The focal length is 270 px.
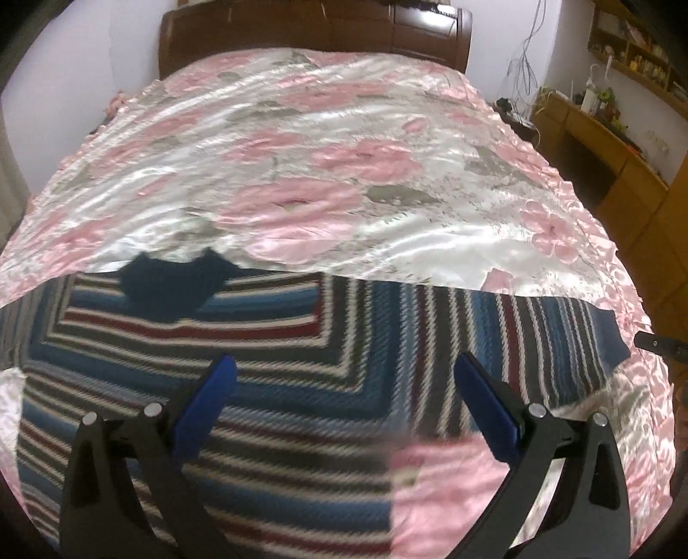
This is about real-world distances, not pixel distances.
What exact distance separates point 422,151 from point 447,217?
0.225 metres

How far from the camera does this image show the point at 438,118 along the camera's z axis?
2.020 feet

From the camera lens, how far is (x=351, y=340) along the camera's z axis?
0.257m

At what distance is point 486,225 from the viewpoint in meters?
0.359

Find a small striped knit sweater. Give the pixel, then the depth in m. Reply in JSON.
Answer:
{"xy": [275, 379], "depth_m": 0.232}

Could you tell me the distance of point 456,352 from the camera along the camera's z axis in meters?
0.243

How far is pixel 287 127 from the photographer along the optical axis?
541mm

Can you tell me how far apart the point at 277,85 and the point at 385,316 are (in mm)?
909

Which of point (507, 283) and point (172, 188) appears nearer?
point (507, 283)

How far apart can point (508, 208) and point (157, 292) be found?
56.4 cm

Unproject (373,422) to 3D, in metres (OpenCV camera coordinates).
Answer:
(0.024, 0.119, 0.204)

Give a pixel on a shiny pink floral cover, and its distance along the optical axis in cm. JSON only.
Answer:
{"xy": [336, 163], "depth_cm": 45.8}

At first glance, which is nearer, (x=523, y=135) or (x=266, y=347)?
(x=266, y=347)

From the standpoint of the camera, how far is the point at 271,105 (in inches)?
24.36

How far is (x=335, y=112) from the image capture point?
592 mm

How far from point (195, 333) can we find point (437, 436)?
26.7 cm

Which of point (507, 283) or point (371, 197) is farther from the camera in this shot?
point (371, 197)

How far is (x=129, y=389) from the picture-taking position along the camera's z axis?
203 millimetres

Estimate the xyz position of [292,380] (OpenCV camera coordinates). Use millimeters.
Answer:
(-49, 90, 232)

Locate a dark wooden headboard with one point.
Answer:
(318, 30)
